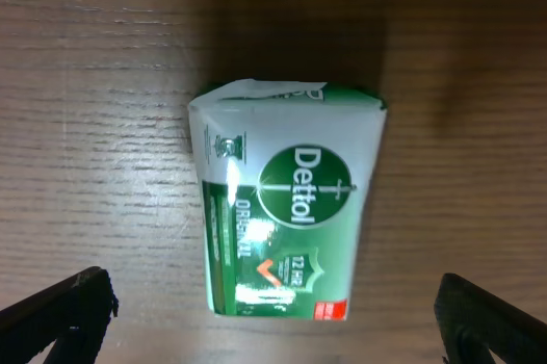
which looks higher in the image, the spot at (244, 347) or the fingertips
the fingertips

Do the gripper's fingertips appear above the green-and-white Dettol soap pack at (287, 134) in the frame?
no

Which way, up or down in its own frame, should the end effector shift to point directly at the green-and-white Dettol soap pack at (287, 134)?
up

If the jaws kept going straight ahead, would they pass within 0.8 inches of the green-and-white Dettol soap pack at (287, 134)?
no

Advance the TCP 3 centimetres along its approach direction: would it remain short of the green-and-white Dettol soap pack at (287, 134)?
no

